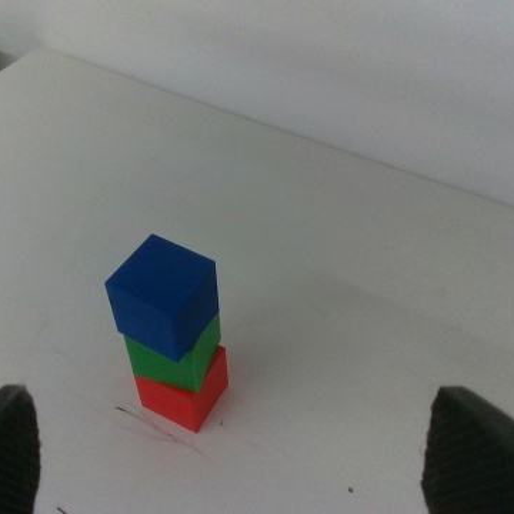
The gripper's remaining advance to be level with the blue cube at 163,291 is 9.6 inches.
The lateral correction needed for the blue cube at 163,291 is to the left.
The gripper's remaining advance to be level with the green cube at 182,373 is 10.9 inches.
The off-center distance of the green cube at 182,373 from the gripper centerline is 0.7 inches left.
